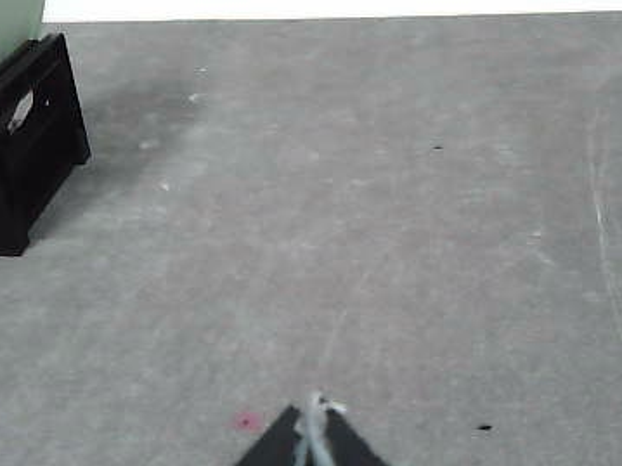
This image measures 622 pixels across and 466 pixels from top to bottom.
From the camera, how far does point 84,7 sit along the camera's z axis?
0.730m

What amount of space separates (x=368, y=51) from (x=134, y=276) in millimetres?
345

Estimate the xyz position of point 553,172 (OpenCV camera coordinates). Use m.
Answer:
(0.140, -0.035, 0.453)

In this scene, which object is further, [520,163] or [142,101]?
[142,101]

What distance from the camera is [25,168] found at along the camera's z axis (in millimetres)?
415

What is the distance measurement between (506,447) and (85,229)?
0.249 m

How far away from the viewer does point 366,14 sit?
721 mm

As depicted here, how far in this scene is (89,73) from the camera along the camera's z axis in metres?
0.619

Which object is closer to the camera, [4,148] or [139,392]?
[139,392]

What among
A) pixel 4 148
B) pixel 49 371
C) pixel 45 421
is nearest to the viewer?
pixel 45 421

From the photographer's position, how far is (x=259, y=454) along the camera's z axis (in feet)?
0.348

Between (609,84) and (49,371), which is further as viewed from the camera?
(609,84)

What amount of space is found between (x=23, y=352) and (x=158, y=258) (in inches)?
3.30

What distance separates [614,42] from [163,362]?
484 millimetres

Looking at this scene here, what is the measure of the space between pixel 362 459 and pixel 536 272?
10.97 inches

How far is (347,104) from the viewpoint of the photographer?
0.550m

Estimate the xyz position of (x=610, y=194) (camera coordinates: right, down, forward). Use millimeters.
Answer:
(163, -21, 426)

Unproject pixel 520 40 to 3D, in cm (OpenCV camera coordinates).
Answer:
(17.3, -15.8, 65.3)

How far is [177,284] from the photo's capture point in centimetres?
36.8

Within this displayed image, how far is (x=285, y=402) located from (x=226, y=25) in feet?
1.623

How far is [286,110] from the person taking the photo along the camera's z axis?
548mm

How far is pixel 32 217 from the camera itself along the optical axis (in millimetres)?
420

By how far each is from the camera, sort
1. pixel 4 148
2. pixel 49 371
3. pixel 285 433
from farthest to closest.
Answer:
pixel 4 148
pixel 49 371
pixel 285 433
